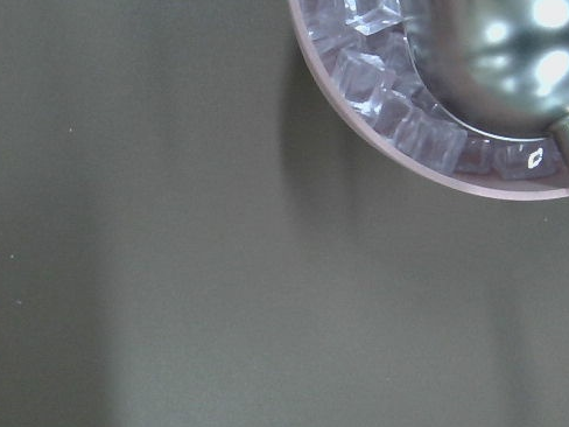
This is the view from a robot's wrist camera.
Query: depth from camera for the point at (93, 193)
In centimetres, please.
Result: 29
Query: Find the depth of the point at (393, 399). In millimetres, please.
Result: 317
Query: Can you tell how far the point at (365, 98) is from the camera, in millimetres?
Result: 245
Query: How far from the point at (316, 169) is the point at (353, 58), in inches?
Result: 3
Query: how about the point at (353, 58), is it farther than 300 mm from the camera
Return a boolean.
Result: False
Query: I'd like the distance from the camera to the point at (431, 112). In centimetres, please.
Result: 24
